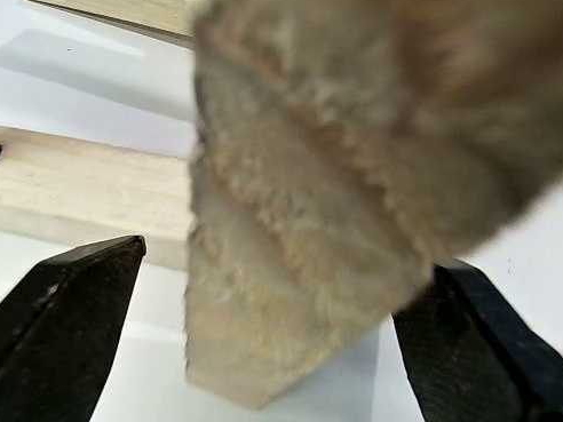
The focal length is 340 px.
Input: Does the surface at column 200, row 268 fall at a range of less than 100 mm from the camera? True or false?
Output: True
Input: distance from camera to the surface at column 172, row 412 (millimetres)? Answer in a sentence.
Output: The depth of the surface at column 172, row 412 is 111 mm.
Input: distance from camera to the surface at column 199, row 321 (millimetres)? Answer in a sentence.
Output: The z-distance from the camera to the surface at column 199, row 321 is 84 mm.
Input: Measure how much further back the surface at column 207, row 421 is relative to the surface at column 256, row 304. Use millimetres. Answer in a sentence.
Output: Taking the surface at column 256, row 304 as the reference, the surface at column 207, row 421 is farther away by 37 mm.
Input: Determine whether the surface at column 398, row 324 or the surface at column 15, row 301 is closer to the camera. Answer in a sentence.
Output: The nearer to the camera, of the surface at column 398, row 324 and the surface at column 15, row 301, is the surface at column 15, row 301.
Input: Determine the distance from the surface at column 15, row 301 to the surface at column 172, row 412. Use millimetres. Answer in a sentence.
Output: Measured point to point, the surface at column 15, row 301 and the surface at column 172, row 412 are 74 mm apart.
